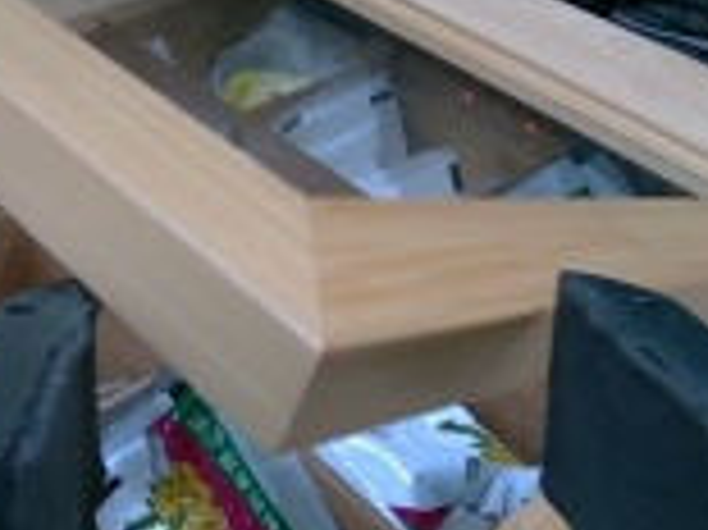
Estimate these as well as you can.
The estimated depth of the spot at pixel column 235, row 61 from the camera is 341 mm.
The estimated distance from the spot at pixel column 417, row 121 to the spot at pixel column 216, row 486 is 168 mm.
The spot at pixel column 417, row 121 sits 327 mm from the camera.
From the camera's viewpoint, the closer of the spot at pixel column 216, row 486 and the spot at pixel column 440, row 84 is the spot at pixel column 216, row 486.
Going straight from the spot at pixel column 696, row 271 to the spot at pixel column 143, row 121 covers 102 mm.
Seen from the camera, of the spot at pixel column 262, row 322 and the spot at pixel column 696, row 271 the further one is the spot at pixel column 696, row 271.
